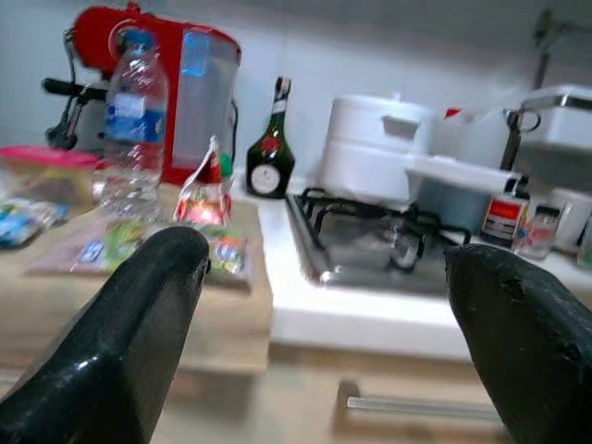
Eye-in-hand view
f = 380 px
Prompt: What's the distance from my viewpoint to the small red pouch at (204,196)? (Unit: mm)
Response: 421 mm

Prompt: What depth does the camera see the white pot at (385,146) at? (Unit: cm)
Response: 60.4 cm

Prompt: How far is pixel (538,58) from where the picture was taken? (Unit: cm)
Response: 83.7 cm

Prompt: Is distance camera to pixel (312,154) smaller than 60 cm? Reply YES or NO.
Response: NO

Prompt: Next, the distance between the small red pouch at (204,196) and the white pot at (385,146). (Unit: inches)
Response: 12.6 in

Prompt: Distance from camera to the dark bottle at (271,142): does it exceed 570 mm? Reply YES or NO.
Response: YES

